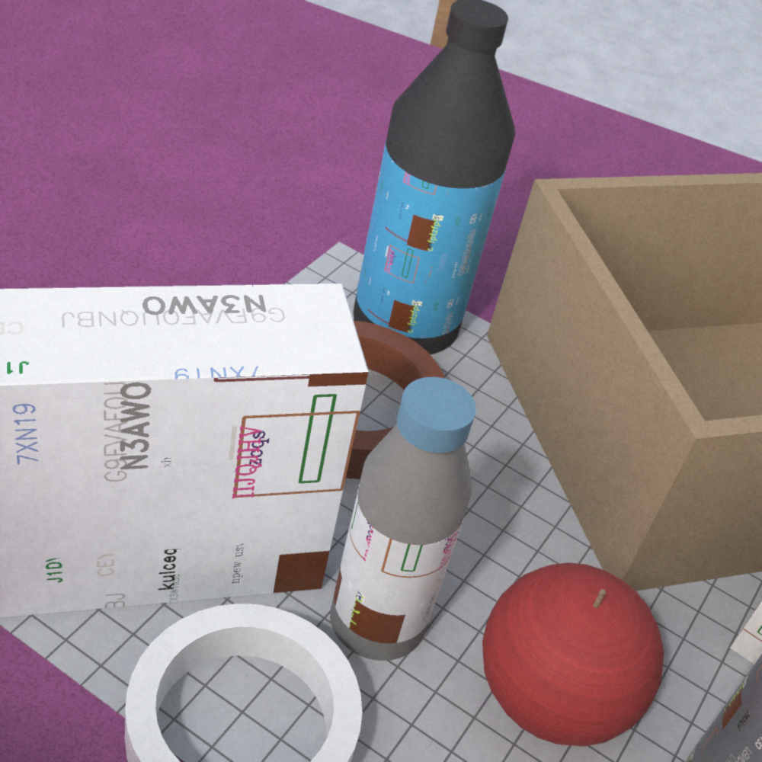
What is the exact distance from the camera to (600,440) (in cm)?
59.5

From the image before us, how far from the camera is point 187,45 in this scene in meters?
0.93

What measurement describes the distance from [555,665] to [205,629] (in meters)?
0.16

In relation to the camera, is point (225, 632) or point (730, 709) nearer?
point (730, 709)

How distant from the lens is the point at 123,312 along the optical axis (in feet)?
1.51

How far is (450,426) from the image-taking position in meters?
0.45

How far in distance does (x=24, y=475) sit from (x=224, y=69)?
532 millimetres

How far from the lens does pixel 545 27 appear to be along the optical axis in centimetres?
283.2

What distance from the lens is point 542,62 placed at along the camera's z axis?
8.842 feet

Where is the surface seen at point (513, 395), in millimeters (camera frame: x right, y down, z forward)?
(80, 9, 690)

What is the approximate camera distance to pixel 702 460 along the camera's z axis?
20.69 inches

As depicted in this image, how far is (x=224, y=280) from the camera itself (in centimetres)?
72.3

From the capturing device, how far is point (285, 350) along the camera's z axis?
0.46m

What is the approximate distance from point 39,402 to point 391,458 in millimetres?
140

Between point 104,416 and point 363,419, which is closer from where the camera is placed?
point 104,416

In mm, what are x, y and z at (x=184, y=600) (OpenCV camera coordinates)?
(-94, 105, 546)

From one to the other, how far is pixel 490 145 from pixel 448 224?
0.05 metres

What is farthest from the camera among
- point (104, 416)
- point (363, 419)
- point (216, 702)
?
point (363, 419)

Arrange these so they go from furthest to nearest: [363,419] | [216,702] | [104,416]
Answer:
[363,419], [216,702], [104,416]

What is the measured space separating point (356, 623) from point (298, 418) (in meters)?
0.11

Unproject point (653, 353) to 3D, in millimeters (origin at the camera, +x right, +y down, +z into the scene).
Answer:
(131, -13, 549)

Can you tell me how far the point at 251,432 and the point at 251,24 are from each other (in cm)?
59.7
